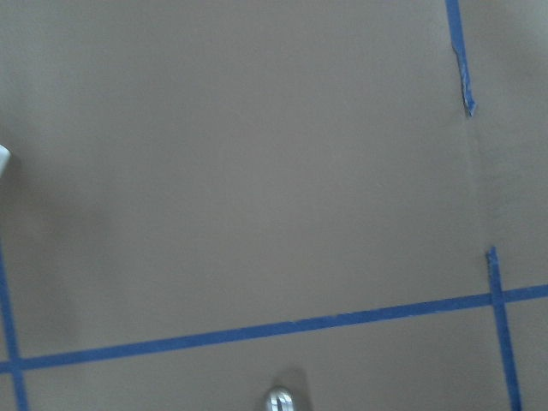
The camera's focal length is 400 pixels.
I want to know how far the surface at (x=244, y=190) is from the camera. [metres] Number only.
0.323

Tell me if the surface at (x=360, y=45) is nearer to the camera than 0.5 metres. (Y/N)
Y

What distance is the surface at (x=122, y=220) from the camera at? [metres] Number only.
0.325

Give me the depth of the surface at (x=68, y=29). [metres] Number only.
0.326

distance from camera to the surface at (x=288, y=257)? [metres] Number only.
0.322

